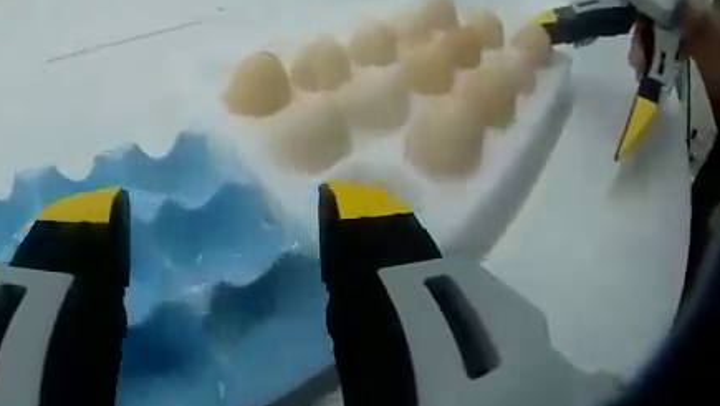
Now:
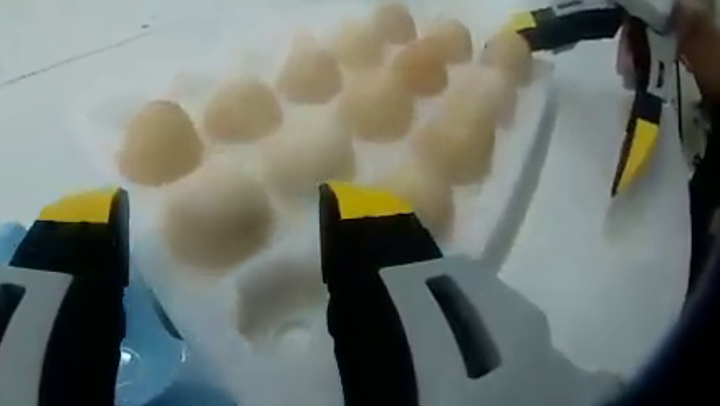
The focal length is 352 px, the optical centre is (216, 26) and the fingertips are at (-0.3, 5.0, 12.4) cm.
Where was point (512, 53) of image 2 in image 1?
[535, 43]
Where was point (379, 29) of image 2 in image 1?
[430, 16]
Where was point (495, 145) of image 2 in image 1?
[517, 106]
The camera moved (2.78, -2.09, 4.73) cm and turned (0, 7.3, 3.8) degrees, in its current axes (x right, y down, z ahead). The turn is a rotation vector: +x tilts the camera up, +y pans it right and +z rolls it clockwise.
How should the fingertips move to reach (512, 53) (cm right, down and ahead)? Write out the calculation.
Same point in image 1: (535, 43)
Lens distortion: too large to triangulate
Depth by eye ≈ 17.1 cm
Right of the camera ≈ 19.6 cm
Down from the camera ≈ 1.8 cm
Offset = (right, down, depth) - fingertips = (19.6, 1.8, 17.1) - (-0.3, 5.0, 12.4) = (19.9, -3.2, 4.7) cm
Between the fingers? no
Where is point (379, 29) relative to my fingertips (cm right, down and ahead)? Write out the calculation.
Same point in image 1: (430, 16)
Lens distortion: too large to triangulate
Depth by eye ≈ 25.2 cm
Right of the camera ≈ 12.7 cm
Down from the camera ≈ 0.2 cm
Offset = (right, down, depth) - fingertips = (12.7, 0.2, 25.2) - (-0.3, 5.0, 12.4) = (13.0, -4.8, 12.8) cm
Between the fingers? no
